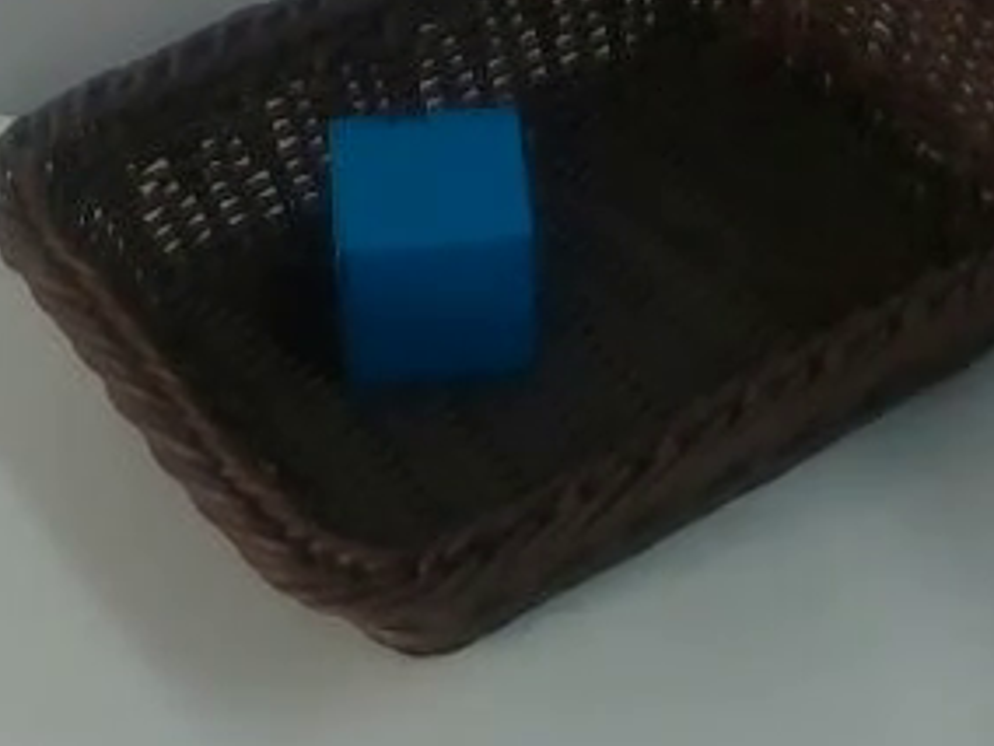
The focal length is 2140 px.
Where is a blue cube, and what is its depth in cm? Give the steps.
Location: (432, 187)
Edge pixels: (423, 117), (444, 379)
Apparent size = sqrt((444 - 423)**2 + (379 - 117)**2) = 263 px
Real size ~ 6.7 cm
Depth = focal length * real size / apparent size = 2140 * 6.7 / 263 = 54.5 cm
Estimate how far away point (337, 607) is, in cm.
47.3
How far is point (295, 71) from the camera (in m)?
0.585
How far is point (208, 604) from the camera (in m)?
0.555
